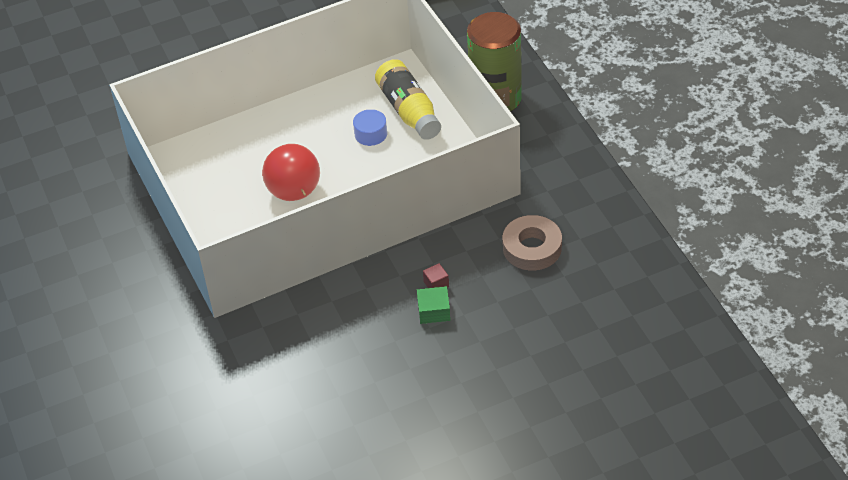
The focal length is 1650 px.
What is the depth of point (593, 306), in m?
1.88
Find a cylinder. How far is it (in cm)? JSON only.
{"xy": [370, 127], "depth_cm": 204.5}
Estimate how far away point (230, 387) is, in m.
1.83
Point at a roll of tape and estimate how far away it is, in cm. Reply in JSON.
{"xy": [535, 254], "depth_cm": 190.7}
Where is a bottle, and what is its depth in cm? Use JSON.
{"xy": [408, 98], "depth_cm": 205.1}
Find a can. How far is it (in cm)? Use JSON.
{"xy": [497, 54], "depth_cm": 200.2}
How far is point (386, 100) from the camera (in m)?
2.11
